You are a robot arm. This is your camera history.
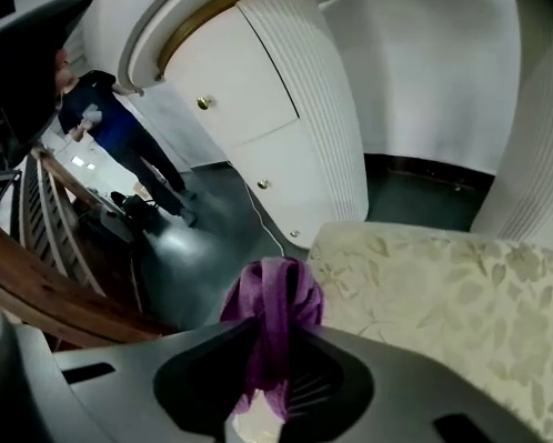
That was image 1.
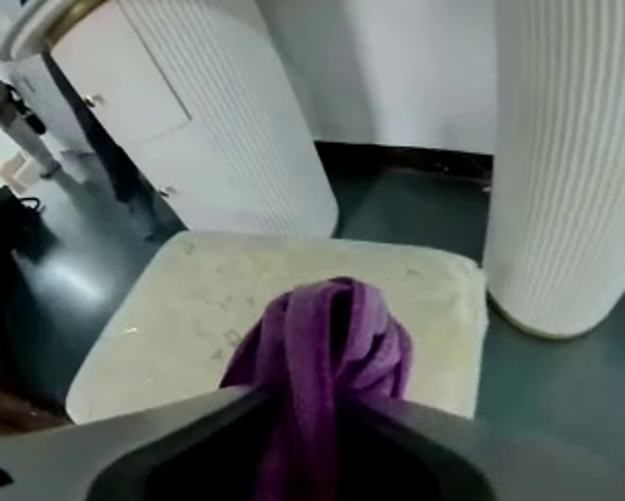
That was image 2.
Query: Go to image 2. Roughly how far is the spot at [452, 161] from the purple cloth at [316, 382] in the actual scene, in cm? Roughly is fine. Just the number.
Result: 90
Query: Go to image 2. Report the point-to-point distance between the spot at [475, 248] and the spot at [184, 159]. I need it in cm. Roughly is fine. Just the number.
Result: 69
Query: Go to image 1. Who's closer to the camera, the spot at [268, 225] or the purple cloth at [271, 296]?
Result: purple cloth at [271, 296]
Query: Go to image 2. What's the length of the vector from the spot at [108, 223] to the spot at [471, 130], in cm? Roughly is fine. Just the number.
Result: 174
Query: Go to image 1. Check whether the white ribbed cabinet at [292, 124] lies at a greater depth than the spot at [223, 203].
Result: no
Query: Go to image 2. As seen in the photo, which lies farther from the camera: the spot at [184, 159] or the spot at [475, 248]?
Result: spot at [475, 248]
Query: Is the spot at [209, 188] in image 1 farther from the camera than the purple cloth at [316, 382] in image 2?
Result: yes
